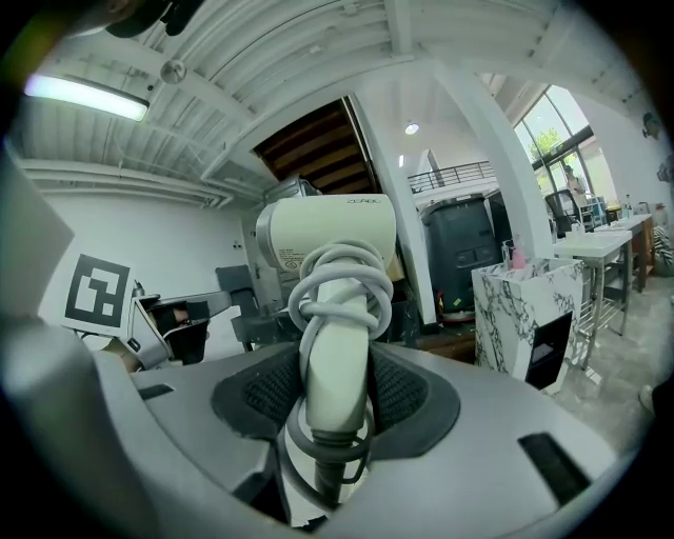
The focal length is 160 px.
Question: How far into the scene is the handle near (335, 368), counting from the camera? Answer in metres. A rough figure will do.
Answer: 0.08 m or so.

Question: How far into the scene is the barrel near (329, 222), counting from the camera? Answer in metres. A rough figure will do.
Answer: 0.12 m or so.

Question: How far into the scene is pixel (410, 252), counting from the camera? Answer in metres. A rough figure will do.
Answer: 1.19 m or so.

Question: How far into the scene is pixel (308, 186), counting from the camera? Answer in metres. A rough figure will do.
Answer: 1.55 m or so.

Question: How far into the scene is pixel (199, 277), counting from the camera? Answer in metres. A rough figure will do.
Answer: 1.86 m or so.

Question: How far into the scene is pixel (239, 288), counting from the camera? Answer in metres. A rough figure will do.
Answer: 2.38 m or so.

